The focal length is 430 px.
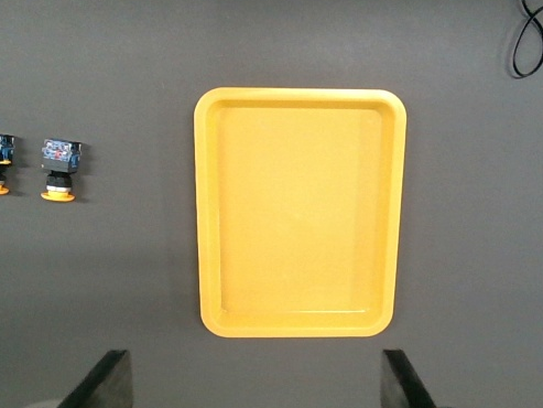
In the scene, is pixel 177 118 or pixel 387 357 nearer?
pixel 387 357

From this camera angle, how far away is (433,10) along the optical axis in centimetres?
53.6

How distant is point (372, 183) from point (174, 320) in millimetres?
341

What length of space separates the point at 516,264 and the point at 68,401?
0.631 m

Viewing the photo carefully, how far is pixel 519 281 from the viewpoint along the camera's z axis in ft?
1.980

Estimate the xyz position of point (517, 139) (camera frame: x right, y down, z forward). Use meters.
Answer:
(0.329, -0.086, 0.566)

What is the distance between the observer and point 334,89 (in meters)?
0.527

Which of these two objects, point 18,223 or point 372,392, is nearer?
point 18,223

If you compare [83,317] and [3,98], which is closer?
[3,98]

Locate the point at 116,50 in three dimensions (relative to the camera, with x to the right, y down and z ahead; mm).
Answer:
(-197, -195, 545)

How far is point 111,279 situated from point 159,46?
12.68 inches

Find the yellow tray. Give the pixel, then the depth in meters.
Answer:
(299,213), 0.581 meters

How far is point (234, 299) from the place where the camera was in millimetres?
605

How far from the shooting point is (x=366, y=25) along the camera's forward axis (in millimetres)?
539

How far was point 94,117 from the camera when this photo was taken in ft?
1.840

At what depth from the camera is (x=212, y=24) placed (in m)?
0.539

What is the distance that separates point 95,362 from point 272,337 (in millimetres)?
266

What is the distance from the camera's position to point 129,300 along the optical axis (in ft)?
1.994
